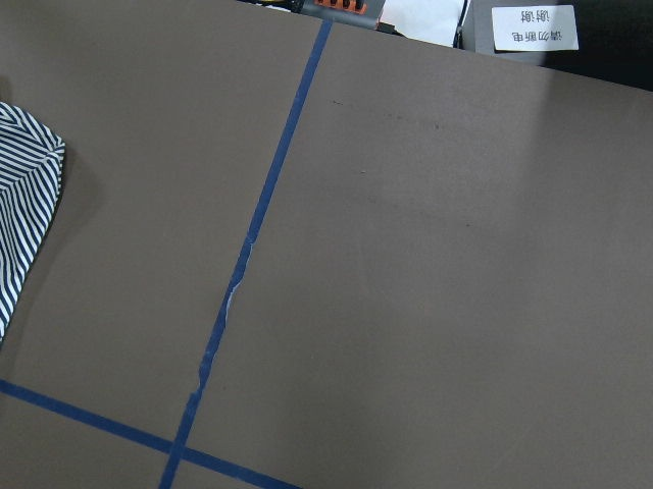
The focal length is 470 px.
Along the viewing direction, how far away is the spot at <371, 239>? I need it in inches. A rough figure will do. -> 16 inches.
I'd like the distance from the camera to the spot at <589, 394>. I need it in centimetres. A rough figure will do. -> 37 centimetres.
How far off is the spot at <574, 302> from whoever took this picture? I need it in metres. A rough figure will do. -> 0.38 metres.
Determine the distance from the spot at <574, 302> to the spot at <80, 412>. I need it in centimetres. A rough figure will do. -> 41 centimetres.
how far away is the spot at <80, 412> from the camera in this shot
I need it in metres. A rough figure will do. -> 0.39 metres.
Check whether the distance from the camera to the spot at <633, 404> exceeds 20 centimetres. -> Yes.
